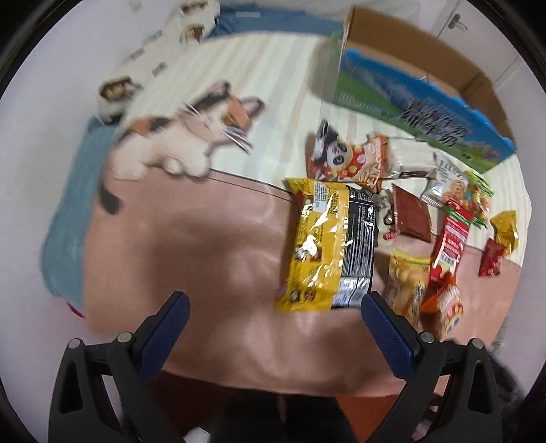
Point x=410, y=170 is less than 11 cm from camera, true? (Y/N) N
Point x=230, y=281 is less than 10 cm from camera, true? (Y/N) N
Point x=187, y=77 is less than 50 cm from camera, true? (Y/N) Y
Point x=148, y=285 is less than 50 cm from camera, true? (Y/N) Y
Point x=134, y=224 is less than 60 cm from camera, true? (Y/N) Y
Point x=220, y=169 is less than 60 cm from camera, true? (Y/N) Y
